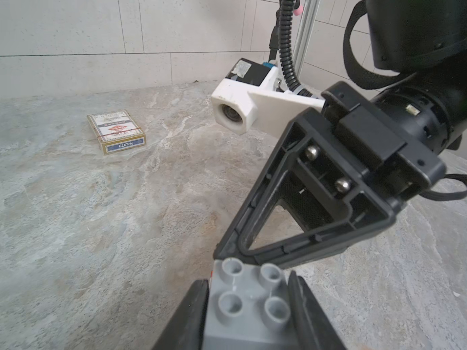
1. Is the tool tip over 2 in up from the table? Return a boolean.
true
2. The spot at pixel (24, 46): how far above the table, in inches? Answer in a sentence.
It's 2.9 in up.
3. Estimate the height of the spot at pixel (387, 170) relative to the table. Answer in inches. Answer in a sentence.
Its height is 5.5 in.
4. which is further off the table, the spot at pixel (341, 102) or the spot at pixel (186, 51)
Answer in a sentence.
The spot at pixel (341, 102) is higher.
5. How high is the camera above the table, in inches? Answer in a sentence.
The camera is at 7.9 in.
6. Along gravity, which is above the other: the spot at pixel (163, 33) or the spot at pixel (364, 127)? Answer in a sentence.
It's the spot at pixel (364, 127).
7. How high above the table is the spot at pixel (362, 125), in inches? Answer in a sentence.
Its height is 6.1 in.
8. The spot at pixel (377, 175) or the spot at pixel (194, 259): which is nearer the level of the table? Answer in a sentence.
It's the spot at pixel (194, 259).
